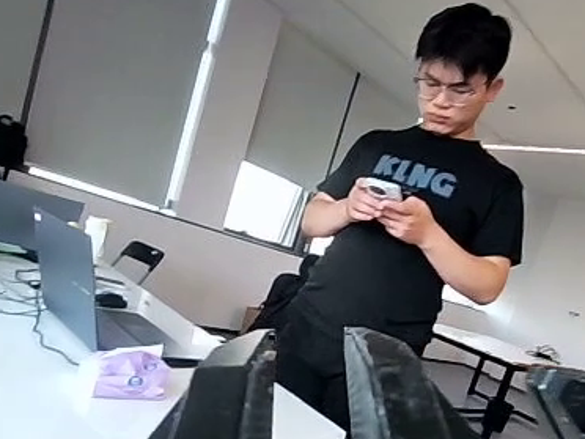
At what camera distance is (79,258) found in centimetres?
89.7

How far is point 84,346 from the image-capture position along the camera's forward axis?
0.890 meters

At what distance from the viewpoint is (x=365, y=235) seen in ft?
3.826

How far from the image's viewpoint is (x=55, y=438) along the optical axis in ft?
1.857

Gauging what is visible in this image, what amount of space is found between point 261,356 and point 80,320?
94.0cm

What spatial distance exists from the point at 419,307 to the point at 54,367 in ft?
2.556

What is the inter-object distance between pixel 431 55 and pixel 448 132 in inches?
6.89

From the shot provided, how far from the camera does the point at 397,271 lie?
3.663 ft

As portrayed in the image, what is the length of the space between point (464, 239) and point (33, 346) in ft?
3.051

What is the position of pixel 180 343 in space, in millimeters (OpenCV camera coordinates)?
(-269, 295, 1104)

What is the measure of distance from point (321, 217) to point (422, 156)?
277 millimetres

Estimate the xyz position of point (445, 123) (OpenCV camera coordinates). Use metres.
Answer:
(0.351, -0.212, 1.151)

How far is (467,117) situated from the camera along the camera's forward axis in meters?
1.142

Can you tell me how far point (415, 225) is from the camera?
1.033 metres

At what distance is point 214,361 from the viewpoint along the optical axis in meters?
0.078

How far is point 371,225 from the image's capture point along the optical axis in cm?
116.8

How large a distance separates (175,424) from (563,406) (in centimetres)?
14.1

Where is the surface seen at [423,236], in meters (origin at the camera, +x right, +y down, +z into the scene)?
(0.286, 0.039, 1.045)
